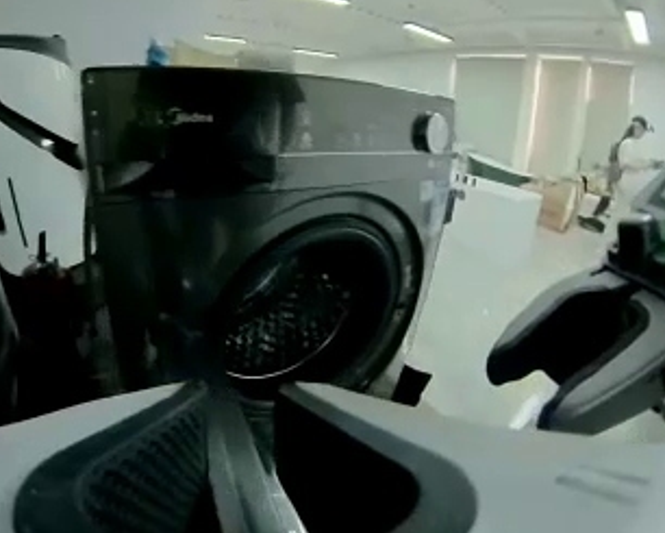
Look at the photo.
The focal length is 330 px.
point (x=142, y=116) observed depth	25 cm
dist point (x=483, y=203) to point (x=322, y=216)	328 cm
point (x=379, y=151) range from camera	45 cm
point (x=77, y=5) distance from viewpoint	87 cm
estimated 3D distance, point (x=505, y=201) to point (x=379, y=151)	317 cm
closer to camera (point (x=505, y=201) vs point (x=322, y=216))	Point (x=322, y=216)
point (x=283, y=92) depth value	33 cm
